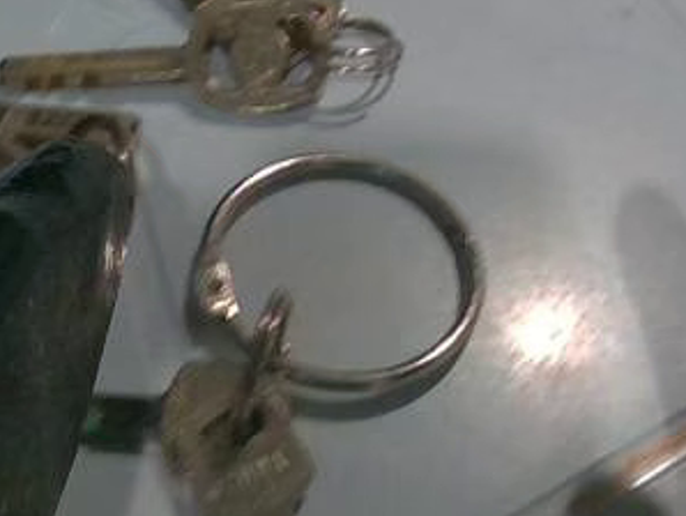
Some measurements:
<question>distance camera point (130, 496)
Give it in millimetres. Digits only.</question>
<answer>111</answer>
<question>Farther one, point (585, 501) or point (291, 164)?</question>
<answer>point (291, 164)</answer>
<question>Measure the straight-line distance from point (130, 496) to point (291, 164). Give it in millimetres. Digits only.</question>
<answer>51</answer>
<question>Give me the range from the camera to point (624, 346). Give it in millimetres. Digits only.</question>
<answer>128</answer>
